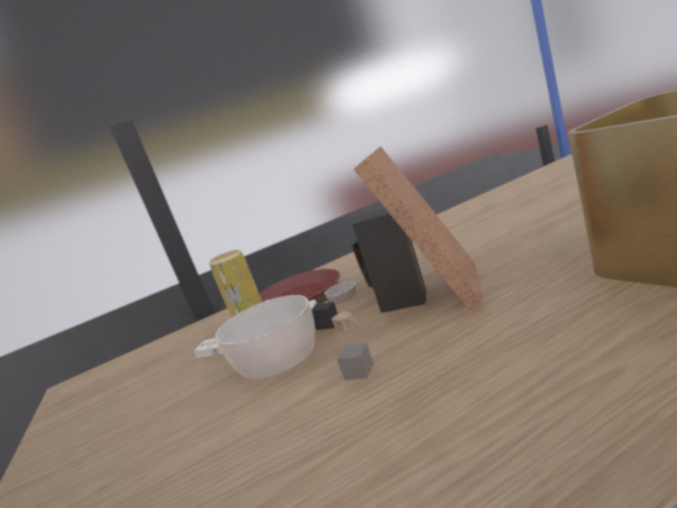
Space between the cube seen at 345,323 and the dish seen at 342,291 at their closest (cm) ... 8.4 cm
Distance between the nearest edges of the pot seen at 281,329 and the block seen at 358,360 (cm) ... 7.1 cm
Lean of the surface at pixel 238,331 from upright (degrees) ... 7 degrees
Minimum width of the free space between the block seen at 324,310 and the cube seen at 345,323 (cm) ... 1.3 cm
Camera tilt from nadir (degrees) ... 76 degrees
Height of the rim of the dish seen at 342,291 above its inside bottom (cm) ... 1.3 cm
